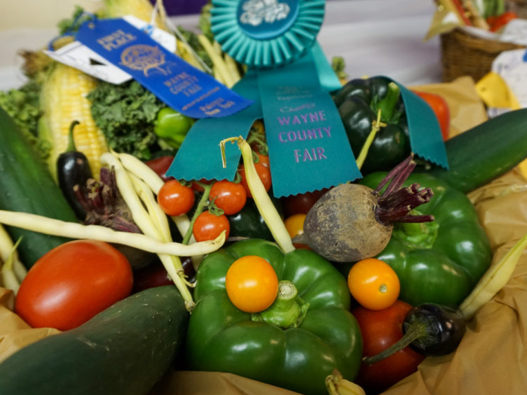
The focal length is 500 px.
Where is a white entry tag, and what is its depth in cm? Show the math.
Location: (100, 63)
Edges: (48, 56), (175, 37)
Span in pixels = √((175 − 48)² + (56 − 37)²) = 128 px
Actual span ≈ 11.0 cm
Distance from the camera = focal length × actual span ÷ span in pixels = 500 × 11.0 ÷ 128 = 43.0 cm
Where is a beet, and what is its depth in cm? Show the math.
Location: (363, 215)
Edges: (301, 242), (429, 188)
Span in pixels = √((429 − 301)² + (242 − 188)²) = 139 px
Actual span ≈ 8.0 cm
Distance from the camera = focal length × actual span ÷ span in pixels = 500 × 8.0 ÷ 139 = 28.8 cm
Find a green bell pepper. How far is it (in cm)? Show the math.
Location: (276, 325)
Edges: (195, 306), (361, 341)
Span in pixels = √((361 − 195)² + (341 − 306)²) = 170 px
Actual span ≈ 9.2 cm
Distance from the camera = focal length × actual span ÷ span in pixels = 500 × 9.2 ÷ 170 = 27.1 cm
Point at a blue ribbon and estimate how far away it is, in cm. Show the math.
Location: (160, 69)
Edges: (84, 24), (235, 112)
Span in pixels = √((235 − 84)² + (112 − 24)²) = 175 px
Actual span ≈ 14.9 cm
Distance from the camera = focal length × actual span ÷ span in pixels = 500 × 14.9 ÷ 175 = 42.6 cm
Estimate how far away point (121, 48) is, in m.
0.437
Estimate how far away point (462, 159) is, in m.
0.384
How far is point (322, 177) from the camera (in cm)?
32.8
